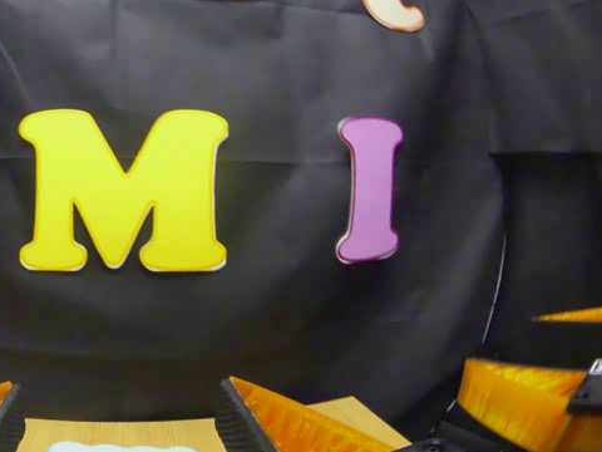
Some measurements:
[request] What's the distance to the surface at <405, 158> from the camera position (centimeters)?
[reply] roughly 80.3cm
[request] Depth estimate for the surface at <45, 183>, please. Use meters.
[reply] roughly 0.493m
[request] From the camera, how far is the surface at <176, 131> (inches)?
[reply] roughly 23.0in
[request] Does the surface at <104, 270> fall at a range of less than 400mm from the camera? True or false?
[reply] false
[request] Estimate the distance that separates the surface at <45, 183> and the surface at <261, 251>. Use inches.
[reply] roughly 14.6in
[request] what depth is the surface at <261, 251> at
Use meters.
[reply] roughly 0.665m
